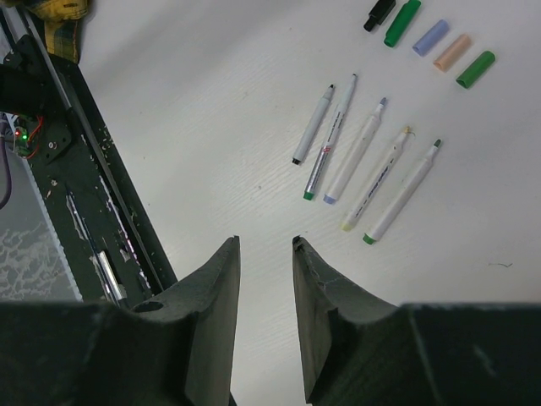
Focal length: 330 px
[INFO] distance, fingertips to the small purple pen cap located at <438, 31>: 0.27 m
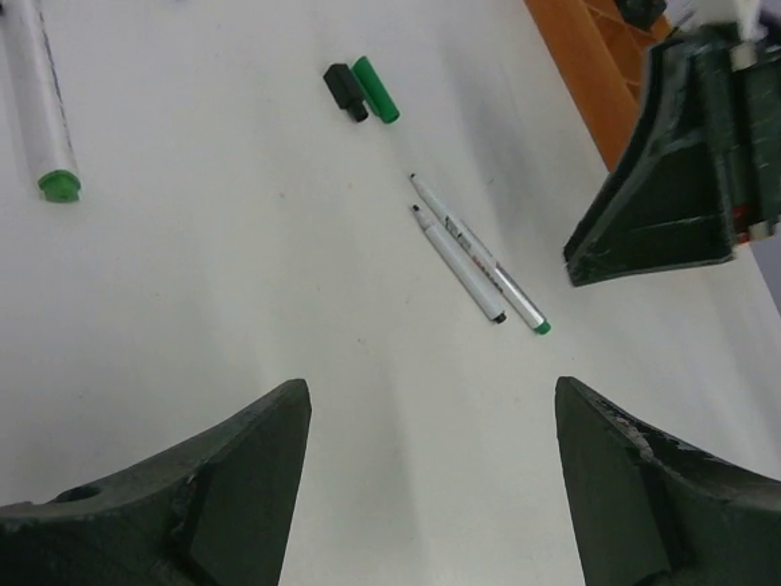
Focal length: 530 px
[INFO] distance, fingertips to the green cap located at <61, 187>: 0.15 m
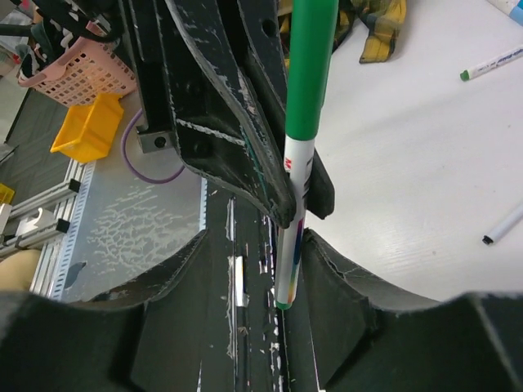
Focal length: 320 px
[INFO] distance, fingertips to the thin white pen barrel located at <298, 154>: 0.06 m
